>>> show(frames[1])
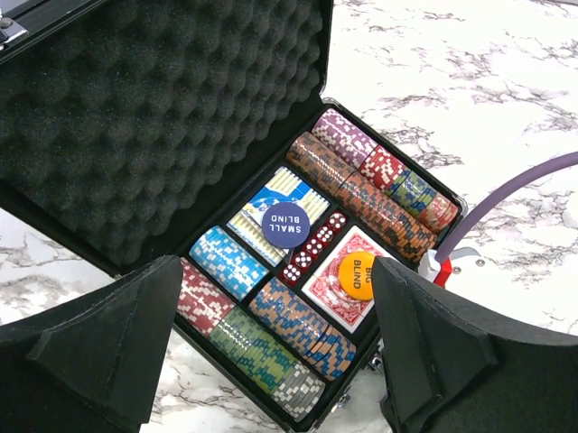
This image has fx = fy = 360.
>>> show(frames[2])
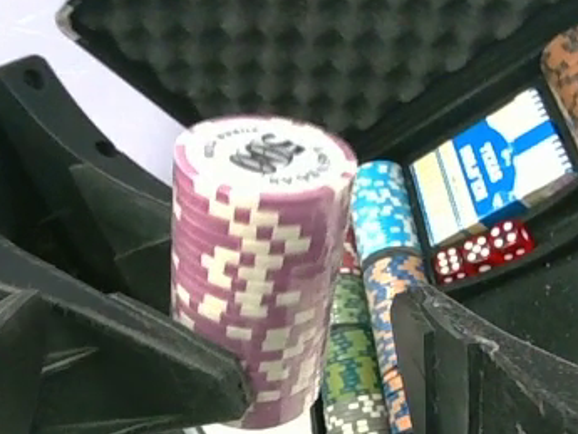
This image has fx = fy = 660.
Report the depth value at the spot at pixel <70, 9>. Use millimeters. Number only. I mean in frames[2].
390
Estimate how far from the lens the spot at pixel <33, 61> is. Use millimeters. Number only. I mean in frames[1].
164
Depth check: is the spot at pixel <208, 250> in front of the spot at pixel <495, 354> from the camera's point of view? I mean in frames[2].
no
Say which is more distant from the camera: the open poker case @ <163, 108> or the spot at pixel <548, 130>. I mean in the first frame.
spot at pixel <548, 130>
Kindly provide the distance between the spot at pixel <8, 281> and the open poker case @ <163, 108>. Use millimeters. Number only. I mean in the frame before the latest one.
246
